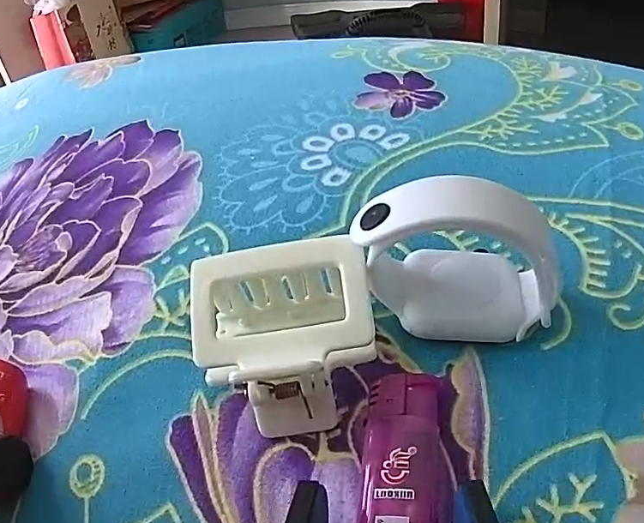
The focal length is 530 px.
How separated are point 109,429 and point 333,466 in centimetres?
7.3

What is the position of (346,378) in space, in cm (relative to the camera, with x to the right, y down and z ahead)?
(0.7, 3.4, 15.2)

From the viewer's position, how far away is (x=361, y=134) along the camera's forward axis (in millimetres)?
230

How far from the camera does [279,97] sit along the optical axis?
0.885 ft

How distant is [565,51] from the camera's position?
1008 mm

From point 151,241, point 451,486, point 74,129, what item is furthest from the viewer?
point 74,129

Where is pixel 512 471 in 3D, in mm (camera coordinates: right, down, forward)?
(50, 54, 123)

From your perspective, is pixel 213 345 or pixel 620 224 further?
pixel 620 224

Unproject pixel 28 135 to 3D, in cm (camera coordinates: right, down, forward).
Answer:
(-20.8, -9.8, 32.6)

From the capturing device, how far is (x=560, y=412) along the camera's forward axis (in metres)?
0.13

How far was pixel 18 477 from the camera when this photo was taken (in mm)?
137

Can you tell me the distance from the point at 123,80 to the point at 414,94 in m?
0.22

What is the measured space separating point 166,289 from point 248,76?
16.6 centimetres

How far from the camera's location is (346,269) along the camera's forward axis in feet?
0.47

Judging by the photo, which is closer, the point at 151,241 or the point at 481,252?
the point at 481,252

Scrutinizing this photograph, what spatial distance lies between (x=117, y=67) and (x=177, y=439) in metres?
0.33

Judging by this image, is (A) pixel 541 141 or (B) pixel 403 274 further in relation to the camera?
(A) pixel 541 141

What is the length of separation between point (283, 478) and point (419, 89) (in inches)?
7.66

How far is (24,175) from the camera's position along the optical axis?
28.3 centimetres

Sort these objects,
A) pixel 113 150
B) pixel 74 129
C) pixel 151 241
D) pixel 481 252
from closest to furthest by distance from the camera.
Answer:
1. pixel 481 252
2. pixel 151 241
3. pixel 113 150
4. pixel 74 129

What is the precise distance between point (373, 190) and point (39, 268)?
15.1 cm

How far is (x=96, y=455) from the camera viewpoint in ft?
0.48

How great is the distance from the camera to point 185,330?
173 millimetres
